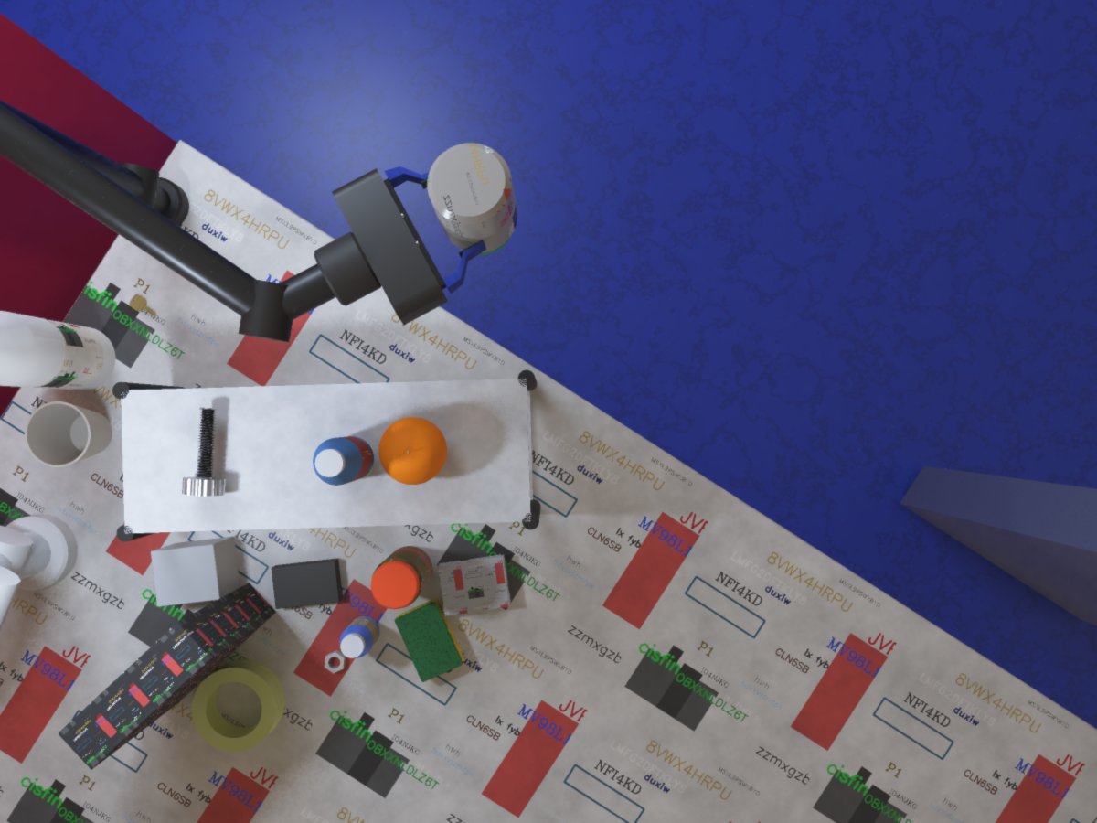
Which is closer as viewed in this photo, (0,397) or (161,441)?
(161,441)

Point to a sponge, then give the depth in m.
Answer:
(429, 640), 1.451 m

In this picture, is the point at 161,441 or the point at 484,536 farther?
the point at 484,536

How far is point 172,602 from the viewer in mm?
1391

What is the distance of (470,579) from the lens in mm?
1457

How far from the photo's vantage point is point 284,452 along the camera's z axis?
1.28 metres

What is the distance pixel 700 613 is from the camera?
4.865 feet

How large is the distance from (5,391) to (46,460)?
2.497 ft

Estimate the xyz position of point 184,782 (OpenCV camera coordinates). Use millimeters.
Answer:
(-508, 517, 1483)

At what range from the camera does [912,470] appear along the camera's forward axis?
92.17 inches

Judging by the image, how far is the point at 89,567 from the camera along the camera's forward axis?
4.869 ft

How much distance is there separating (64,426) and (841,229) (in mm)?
1635

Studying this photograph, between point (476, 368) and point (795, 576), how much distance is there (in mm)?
532

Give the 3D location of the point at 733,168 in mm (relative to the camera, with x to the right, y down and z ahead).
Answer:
(408, -535, 2345)

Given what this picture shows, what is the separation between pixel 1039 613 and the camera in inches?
92.11

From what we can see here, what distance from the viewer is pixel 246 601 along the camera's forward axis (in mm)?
1420

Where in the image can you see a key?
[141,304]

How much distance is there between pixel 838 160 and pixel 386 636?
1.50 meters

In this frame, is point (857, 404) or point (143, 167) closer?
point (143, 167)
